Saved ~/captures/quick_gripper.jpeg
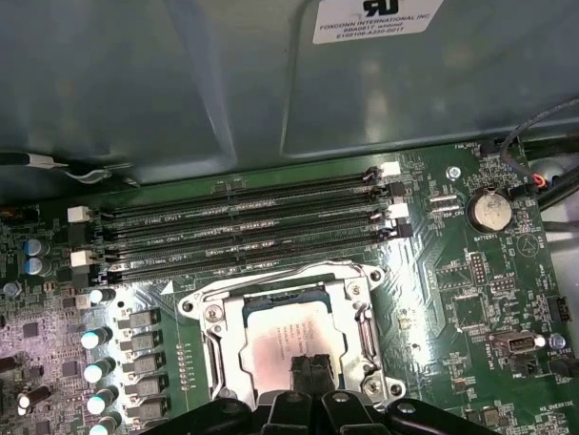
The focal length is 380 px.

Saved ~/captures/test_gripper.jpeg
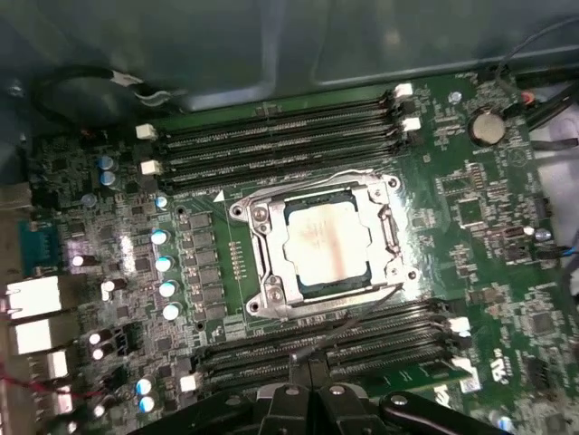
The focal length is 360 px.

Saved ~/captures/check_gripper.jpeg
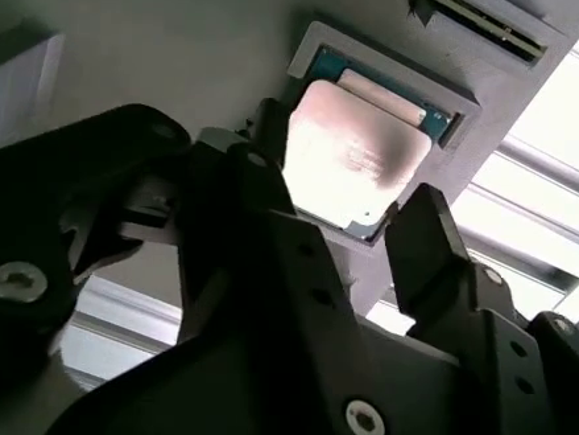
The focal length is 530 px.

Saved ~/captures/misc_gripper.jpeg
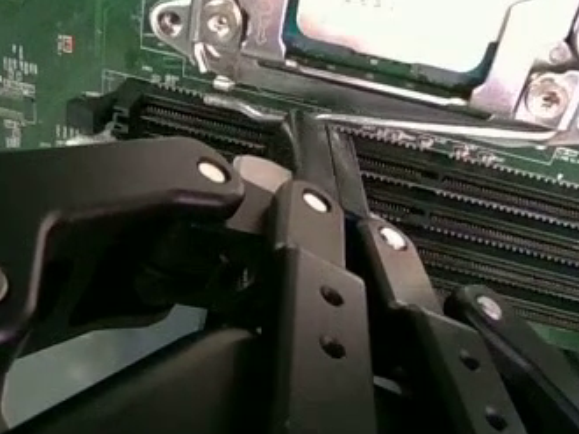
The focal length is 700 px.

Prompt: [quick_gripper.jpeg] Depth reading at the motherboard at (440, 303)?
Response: 192 millimetres

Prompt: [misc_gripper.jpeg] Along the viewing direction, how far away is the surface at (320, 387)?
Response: 74 millimetres

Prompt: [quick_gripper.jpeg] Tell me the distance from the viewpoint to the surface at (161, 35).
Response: 87 millimetres

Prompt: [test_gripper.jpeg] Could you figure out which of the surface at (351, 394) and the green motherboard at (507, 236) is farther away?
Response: the green motherboard at (507, 236)

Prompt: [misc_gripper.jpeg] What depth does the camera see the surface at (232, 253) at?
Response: 110 millimetres

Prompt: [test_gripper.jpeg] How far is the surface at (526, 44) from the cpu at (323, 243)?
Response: 158 millimetres

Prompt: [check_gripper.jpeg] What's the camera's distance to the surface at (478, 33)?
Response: 132 millimetres

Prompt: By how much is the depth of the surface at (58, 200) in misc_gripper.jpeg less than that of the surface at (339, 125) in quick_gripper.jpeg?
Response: 73 millimetres

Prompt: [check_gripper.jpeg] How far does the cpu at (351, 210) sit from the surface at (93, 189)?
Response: 102 millimetres

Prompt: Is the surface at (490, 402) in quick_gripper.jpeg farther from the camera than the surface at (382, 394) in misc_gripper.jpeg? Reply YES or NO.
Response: YES

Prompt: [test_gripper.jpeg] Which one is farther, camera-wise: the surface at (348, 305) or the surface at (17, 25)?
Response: the surface at (348, 305)

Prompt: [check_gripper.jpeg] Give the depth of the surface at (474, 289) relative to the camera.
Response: 111 millimetres

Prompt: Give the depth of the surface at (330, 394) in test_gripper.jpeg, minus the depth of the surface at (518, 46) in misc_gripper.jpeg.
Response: -30 millimetres

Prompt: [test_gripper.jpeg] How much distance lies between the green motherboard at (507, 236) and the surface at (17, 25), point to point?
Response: 254 millimetres

